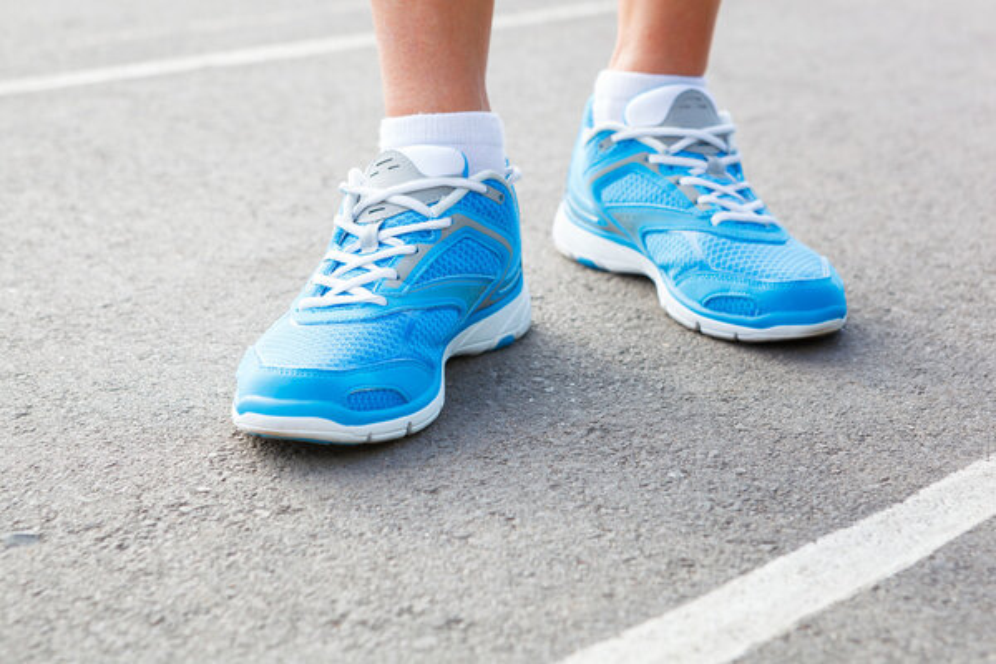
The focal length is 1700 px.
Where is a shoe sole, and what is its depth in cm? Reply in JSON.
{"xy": [402, 425], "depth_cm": 87.4}
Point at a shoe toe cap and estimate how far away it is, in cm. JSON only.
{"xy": [336, 390], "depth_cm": 85.6}
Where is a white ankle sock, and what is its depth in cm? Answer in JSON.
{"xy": [450, 135], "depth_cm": 93.2}
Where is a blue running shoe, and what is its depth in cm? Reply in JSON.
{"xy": [392, 302], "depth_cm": 90.4}
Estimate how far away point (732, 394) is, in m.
0.94
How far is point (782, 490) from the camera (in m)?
0.84
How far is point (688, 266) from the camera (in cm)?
100.9
